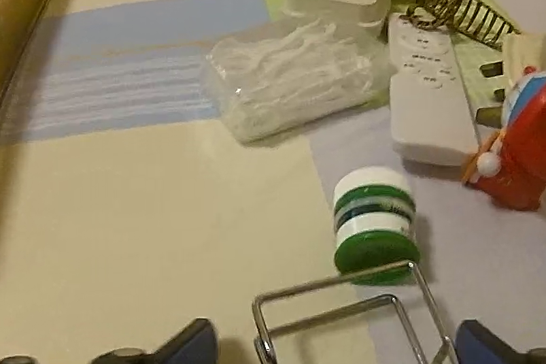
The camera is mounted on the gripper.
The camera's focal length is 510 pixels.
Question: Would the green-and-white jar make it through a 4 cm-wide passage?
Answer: yes

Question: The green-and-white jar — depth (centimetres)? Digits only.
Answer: 17.6

